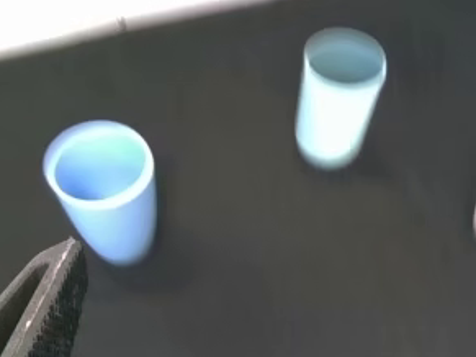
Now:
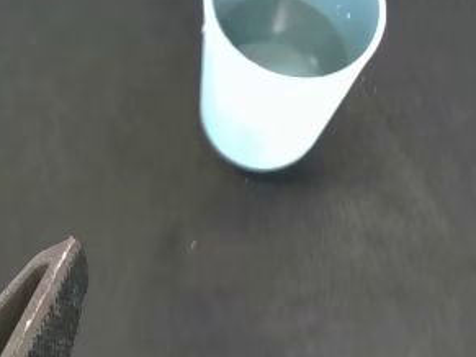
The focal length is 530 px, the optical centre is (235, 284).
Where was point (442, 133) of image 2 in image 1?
[431, 160]
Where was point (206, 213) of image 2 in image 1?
[293, 183]
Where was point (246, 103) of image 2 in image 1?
[320, 109]
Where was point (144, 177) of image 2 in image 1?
[261, 164]
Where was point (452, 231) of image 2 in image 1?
[434, 207]
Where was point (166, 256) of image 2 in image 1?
[268, 200]
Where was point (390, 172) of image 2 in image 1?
[399, 175]
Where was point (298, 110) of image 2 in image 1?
[344, 112]
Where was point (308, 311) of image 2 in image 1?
[346, 235]
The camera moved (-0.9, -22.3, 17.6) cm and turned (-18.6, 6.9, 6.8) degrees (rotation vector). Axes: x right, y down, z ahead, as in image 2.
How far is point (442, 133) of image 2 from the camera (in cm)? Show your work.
In image 1: (431, 160)
Lens distortion: small
With the camera's turn undone = (431, 160) rotated by (18.6, -6.9, -6.8) degrees = (356, -57)
Parallax in y = -57 - 133 = -190 px
Pixels from centre = -57 - 284 = -341 px
Depth = (focal length × move down - pixels from centre × move ahead) / parallax = (530 × (-22.3) - (-341) × 17.6) / (-190) = (-11819 - (-6001.6)) / (-190) = -5817.4 / (-190) = 30.6 cm
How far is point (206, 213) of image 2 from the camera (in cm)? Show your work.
In image 1: (293, 183)
Lens distortion: small
With the camera's turn undone = (293, 183) rotated by (18.6, -6.9, -6.8) degrees = (207, -17)
Parallax in y = -17 - 213 = -230 px
Pixels from centre = -17 - 284 = -301 px
Depth = (focal length × move down - pixels from centre × move ahead) / parallax = (530 × (-22.3) - (-301) × 17.6) / (-230) = (-11819 - (-5297.6)) / (-230) = -6521.4 / (-230) = 28.4 cm
